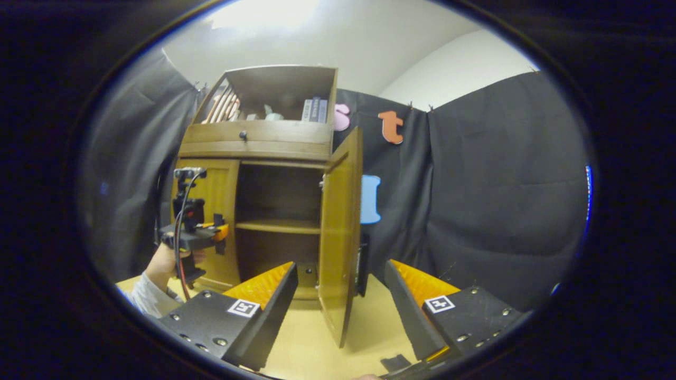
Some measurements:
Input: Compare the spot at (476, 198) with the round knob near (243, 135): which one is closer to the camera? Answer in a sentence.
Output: The round knob near (243, 135) sits closer.
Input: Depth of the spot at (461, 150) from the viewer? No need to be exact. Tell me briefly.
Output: Looks like 851mm.
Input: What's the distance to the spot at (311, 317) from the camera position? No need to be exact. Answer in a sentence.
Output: It's about 443mm away.
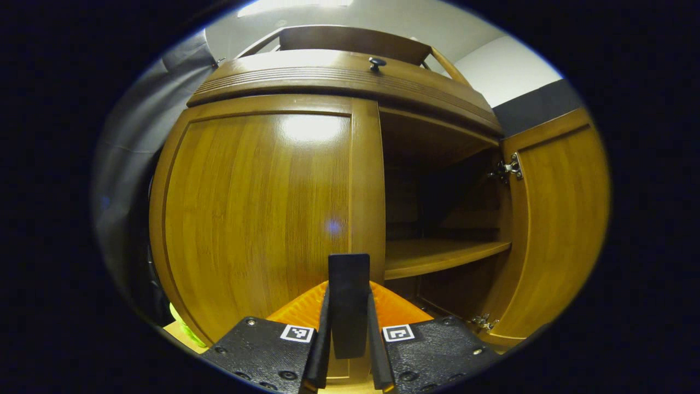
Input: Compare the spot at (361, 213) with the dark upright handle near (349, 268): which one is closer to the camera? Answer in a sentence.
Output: The dark upright handle near (349, 268) sits closer.
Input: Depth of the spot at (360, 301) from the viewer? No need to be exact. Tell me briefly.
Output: Looks like 102mm.
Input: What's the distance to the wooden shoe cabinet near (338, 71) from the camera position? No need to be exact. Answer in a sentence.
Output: It's about 166mm away.
